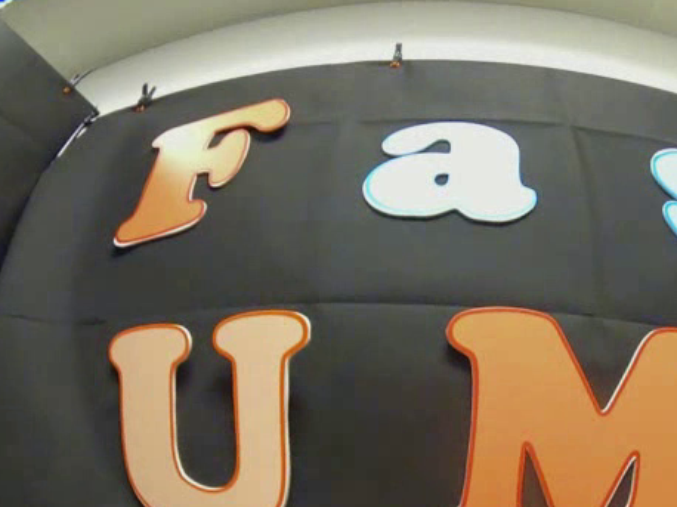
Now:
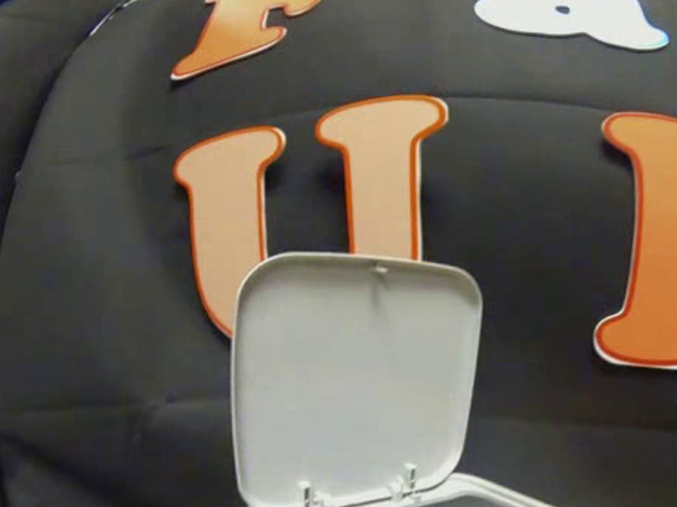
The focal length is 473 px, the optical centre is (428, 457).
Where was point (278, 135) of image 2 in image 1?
[186, 335]
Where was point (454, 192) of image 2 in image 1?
[319, 401]
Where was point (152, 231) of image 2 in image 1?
[90, 402]
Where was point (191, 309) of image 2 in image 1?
[119, 481]
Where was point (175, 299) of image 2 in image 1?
[107, 469]
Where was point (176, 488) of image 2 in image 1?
out of view
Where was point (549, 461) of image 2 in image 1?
out of view
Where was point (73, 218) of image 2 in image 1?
[30, 379]
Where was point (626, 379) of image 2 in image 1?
out of view
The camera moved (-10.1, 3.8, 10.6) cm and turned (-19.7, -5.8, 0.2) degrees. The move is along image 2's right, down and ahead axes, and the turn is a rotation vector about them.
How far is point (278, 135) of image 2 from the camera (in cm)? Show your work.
Match in image 1: (186, 335)
Lens distortion: too large to triangulate
Depth by eye ≈ 38.4 cm
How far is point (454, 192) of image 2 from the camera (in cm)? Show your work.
Match in image 1: (319, 401)
Lens distortion: too large to triangulate
Depth by eye ≈ 39.1 cm
